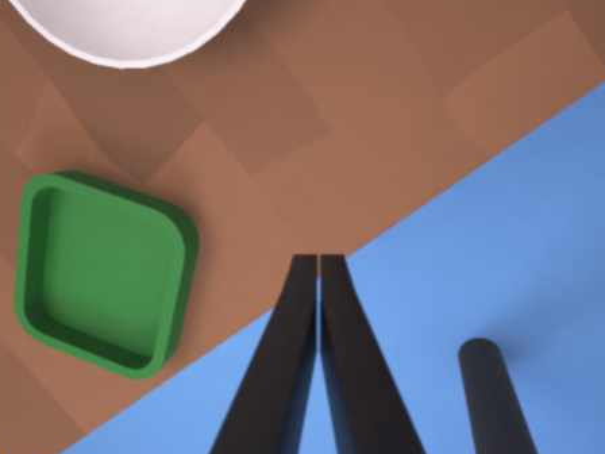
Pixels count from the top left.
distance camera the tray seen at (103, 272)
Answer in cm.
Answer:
29.6
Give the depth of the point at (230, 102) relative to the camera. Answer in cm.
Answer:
24.9
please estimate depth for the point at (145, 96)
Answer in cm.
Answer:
26.0
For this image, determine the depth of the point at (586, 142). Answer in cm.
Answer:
79.5
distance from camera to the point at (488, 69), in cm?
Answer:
21.4
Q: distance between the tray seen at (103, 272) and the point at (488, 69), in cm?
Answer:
26.0
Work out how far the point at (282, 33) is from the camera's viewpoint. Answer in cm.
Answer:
23.3
